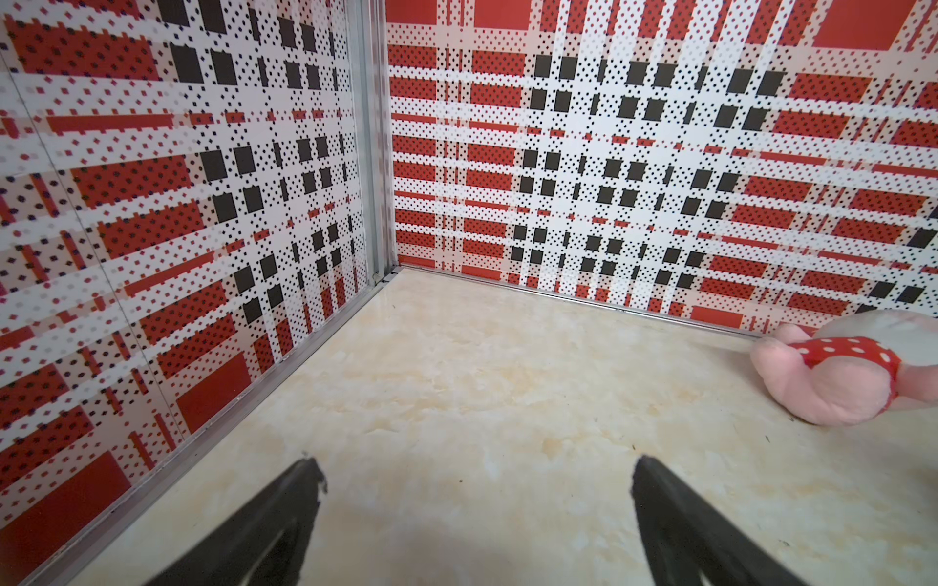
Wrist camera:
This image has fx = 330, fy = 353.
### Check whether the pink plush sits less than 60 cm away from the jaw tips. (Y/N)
Y

